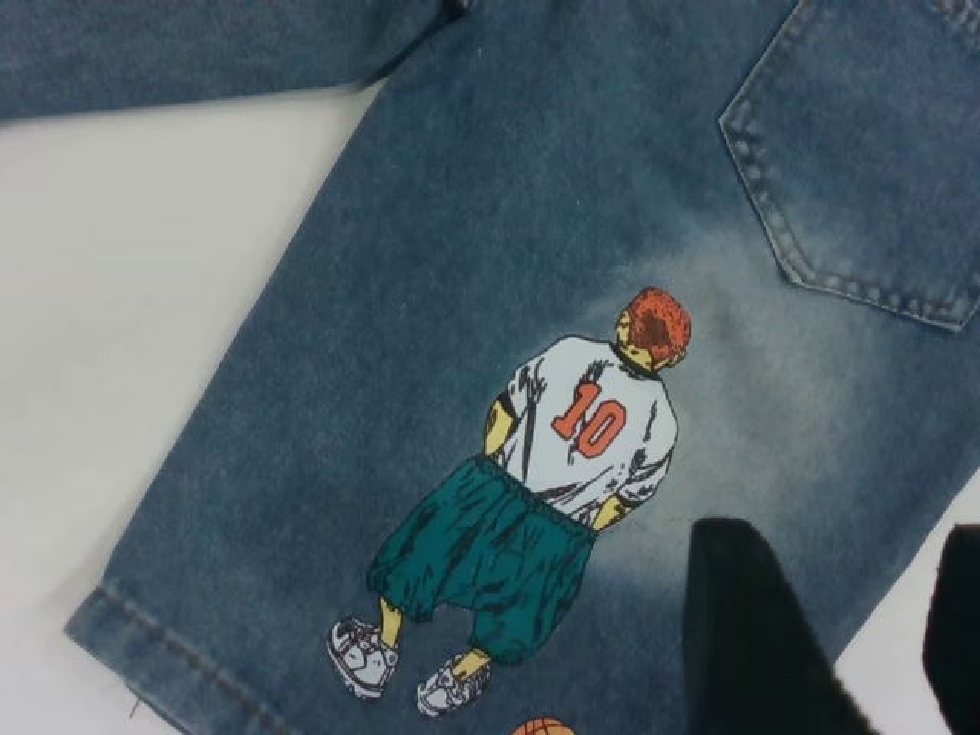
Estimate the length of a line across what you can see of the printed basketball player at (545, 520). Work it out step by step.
Physical size ~ 5.1 cm
Opposite edges: (468, 461), (589, 553)
Apparent size = sqrt((589 - 468)**2 + (553 - 461)**2) = 152 px
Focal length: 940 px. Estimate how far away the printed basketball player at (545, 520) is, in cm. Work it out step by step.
Depth = focal length * physical size / apparent size = 940 * 5.1 / 152 = 31.5 cm
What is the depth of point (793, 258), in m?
0.341
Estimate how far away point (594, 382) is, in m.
0.323
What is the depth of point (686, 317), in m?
0.333
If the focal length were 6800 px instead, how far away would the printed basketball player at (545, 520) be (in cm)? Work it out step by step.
Depth = focal length * physical size / apparent size = 6800 * 5.1 / 152 = 228.2 cm
